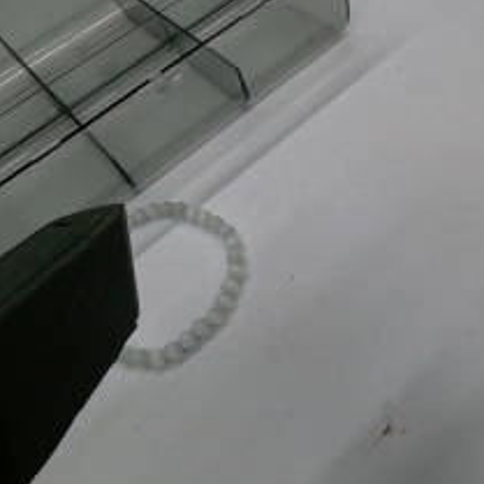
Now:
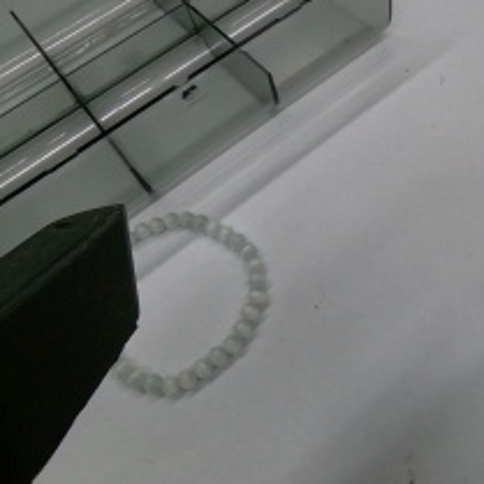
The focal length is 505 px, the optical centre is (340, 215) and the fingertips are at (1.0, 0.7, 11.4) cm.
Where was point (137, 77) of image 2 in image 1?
[115, 85]
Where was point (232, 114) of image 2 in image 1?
[206, 113]
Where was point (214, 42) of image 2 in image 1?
[185, 48]
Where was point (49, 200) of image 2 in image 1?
[33, 194]
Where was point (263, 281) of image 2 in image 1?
[242, 257]
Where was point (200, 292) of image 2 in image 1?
[182, 273]
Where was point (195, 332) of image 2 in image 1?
[179, 307]
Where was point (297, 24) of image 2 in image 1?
[260, 23]
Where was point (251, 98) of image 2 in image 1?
[222, 96]
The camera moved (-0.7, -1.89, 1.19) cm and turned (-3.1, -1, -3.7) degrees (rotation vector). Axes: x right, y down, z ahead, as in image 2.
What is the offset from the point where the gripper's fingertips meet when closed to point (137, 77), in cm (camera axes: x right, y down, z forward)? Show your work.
In image 1: (115, 85)
Lens distortion: small
Corrected for the turn = (115, 85) rotated by (3.1, 1, 3.7) degrees = (132, 42)
Parallax in y = 42 - 77 = -35 px
Pixels from centre = 42 - 215 = -173 px
Depth = (focal length * move down - pixels from centre * move ahead) / parallax = (505 * (-1.89) - (-173) * 1.19) / (-35) = (-954.45 - (-205.87)) / (-35) = -748.58 / (-35) = 21.4 cm
Right of the camera = (x - centre x) * depth / focal length = (137 - 340) * 21.4 / 505 = -8.6 cm
Down from the camera = (y - centre y) * depth / focal length = (77 - 215) * 21.4 / 505 = -5.8 cm
From the fingertips = (right, down, depth) - fingertips = (-8.6, -5.8, 21.4) - (1.0, 0.7, 11.4) = (-9.6, -6.5, 10.0) cm
Would the fingertips close on that exact spot? no
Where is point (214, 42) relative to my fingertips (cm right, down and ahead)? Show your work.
In image 1: (185, 48)
Lens distortion: small
Corrected for the turn = (185, 48) rotated by (3.1, 1, 3.7) degrees = (204, 8)
Parallax in y = 8 - 42 = -34 px
Pixels from centre = 8 - 215 = -207 px
Depth = (focal length * move down - pixels from centre * move ahead) / parallax = (505 * (-1.89) - (-207) * 1.19) / (-34) = (-954.45 - (-246.33)) / (-34) = -708.12 / (-34) = 20.8 cm
Right of the camera = (x - centre x) * depth / focal length = (214 - 340) * 20.8 / 505 = -5.2 cm
Down from the camera = (y - centre y) * depth / focal length = (42 - 215) * 20.8 / 505 = -7.1 cm
From the fingertips = (right, down, depth) - fingertips = (-5.2, -7.1, 20.8) - (1.0, 0.7, 11.4) = (-6.2, -7.8, 9.4) cm
Would the fingertips close on that exact spot? no
